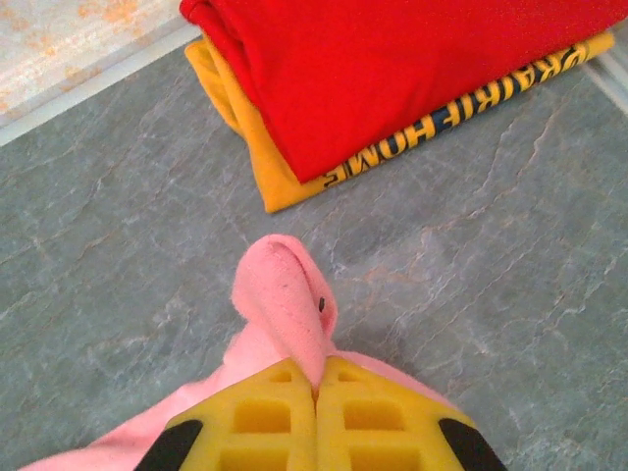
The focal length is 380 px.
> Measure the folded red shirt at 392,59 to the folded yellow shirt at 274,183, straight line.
Between the folded red shirt at 392,59 and the folded yellow shirt at 274,183, the distance is 11.5 centimeters.
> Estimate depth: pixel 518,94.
The depth at pixel 518,94 is 27.4 centimeters.
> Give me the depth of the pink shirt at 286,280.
The depth at the pink shirt at 286,280 is 9.3 centimeters.
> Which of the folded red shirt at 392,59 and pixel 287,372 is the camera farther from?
Between pixel 287,372 and the folded red shirt at 392,59, the one that lies farther from the camera is the folded red shirt at 392,59.
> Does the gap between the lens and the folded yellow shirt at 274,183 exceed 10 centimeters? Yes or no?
Yes.
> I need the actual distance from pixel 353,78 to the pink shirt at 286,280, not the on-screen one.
The pink shirt at 286,280 lies at a distance from pixel 353,78 of about 20.1 centimeters.
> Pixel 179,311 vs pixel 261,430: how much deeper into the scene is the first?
The range offset of pixel 179,311 beyond pixel 261,430 is 19.9 centimeters.
